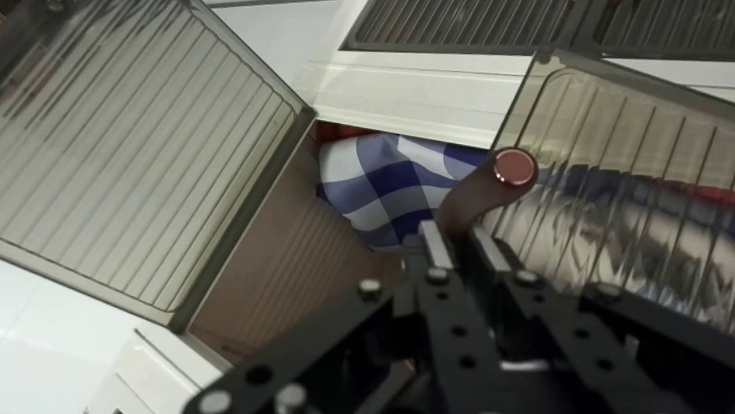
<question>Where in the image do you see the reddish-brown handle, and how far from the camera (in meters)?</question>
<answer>(482, 190), 0.162m</answer>
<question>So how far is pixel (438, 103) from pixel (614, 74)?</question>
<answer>Approximately 0.107m.</answer>
